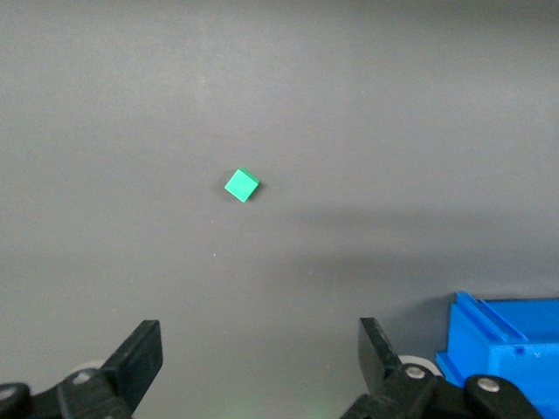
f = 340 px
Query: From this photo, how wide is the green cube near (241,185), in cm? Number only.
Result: 3.7
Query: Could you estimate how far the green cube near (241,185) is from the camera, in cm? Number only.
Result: 49.5
